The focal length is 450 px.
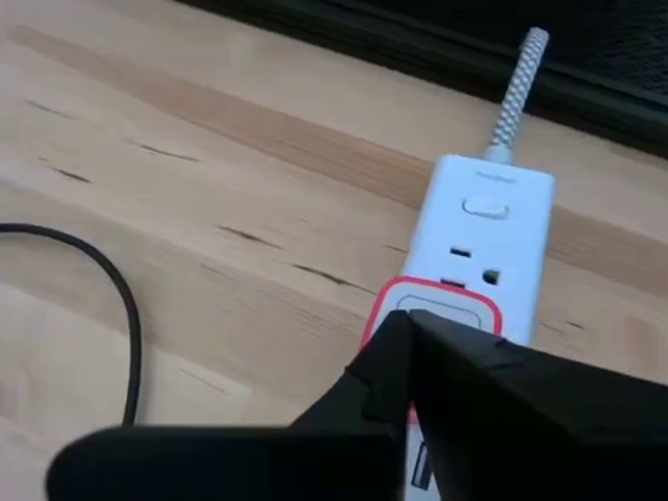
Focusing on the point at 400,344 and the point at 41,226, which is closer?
the point at 400,344

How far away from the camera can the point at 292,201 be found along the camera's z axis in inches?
6.97

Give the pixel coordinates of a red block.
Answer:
(433, 309)

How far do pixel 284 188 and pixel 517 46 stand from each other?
12.9 centimetres

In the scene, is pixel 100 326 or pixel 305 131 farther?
pixel 305 131

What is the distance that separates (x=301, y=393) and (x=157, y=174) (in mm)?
100

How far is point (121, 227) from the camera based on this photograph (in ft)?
0.561

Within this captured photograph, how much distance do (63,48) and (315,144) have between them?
116 mm

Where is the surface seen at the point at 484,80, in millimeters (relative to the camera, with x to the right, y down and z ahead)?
(68, -77, 200)

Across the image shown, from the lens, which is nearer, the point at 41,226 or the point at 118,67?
the point at 41,226

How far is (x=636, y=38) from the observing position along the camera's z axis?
8.25 inches

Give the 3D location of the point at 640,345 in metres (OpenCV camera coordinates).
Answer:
(0.116, 0.036, 0.162)

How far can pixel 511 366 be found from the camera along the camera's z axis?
0.226 feet

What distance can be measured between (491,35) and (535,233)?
0.398ft

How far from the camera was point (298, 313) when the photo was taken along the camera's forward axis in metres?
0.161

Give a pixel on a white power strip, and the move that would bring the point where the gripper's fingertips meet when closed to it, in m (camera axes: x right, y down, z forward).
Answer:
(489,230), offset (0.030, -0.025, 0.028)

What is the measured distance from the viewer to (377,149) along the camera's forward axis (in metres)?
0.186

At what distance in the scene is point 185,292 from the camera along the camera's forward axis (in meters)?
0.163

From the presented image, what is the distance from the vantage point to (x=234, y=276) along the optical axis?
166 mm
